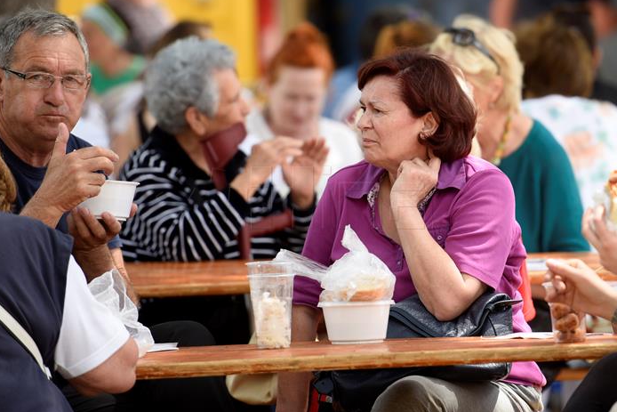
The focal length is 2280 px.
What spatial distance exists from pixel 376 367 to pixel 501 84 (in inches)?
174

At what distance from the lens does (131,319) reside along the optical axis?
6.01 meters

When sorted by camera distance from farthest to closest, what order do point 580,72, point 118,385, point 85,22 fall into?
point 85,22
point 580,72
point 118,385

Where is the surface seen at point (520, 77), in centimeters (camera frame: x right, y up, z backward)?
(92, 56, -991)

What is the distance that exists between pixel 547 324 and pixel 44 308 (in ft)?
14.4

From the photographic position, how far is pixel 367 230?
6650 millimetres

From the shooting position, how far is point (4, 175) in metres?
5.44

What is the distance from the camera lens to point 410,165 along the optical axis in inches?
254

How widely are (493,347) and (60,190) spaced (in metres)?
1.27

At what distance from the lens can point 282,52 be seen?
12.3 metres

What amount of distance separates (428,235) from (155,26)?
39.3 ft

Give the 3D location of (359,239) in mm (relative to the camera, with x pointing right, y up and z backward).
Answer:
(142, -94, -6346)

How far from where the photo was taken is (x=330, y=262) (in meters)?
6.84

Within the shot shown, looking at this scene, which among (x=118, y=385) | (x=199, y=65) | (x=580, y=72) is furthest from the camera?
(x=580, y=72)

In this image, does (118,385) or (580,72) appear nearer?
(118,385)

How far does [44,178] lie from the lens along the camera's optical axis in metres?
6.50

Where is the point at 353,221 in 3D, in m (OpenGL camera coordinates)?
(0.13, -0.04, -6.71)

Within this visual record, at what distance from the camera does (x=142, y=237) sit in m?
9.26

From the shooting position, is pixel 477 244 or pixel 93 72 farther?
pixel 93 72

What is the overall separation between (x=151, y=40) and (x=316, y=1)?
19.8 ft

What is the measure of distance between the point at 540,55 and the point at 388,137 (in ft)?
20.2

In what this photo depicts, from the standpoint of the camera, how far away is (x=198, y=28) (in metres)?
13.3

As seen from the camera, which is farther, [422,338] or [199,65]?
[199,65]
